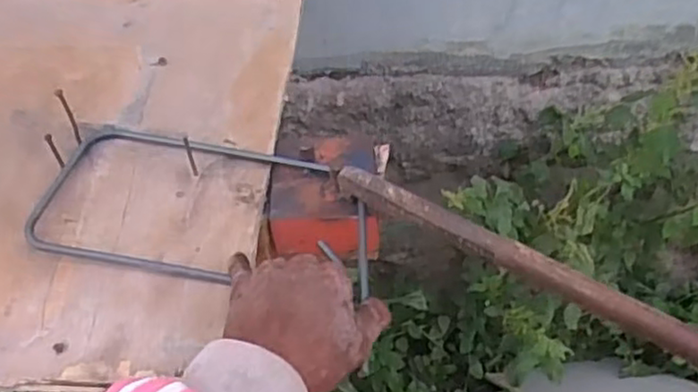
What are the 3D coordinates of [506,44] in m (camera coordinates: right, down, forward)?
(0.369, -0.356, 1.620)

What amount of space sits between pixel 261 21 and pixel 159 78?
5.27 inches

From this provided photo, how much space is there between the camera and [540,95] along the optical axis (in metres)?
1.71

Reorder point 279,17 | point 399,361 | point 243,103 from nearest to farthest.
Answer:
point 243,103, point 279,17, point 399,361

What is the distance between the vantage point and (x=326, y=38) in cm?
159.6

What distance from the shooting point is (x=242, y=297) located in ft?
1.43

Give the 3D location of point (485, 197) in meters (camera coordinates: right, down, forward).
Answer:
(0.282, 0.003, 1.426)

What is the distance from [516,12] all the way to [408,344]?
3.224ft

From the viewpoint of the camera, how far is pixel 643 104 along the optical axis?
1.64m

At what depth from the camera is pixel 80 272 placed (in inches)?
20.72

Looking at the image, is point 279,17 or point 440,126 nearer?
point 279,17

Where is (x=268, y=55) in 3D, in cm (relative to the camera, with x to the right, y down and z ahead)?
(-8.4, -14.5, 71.2)

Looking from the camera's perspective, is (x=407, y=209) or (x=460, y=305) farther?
(x=460, y=305)

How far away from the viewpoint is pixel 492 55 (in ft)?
5.40

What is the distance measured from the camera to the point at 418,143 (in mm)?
1706

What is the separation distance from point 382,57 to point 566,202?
53.8 cm

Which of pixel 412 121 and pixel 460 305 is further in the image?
pixel 460 305

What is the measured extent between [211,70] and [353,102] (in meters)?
0.97

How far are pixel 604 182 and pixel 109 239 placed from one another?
3.966 feet

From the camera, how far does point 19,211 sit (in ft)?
1.89

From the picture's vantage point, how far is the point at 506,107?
167.6 cm

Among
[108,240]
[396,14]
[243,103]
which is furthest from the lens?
[396,14]

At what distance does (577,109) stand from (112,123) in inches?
52.91
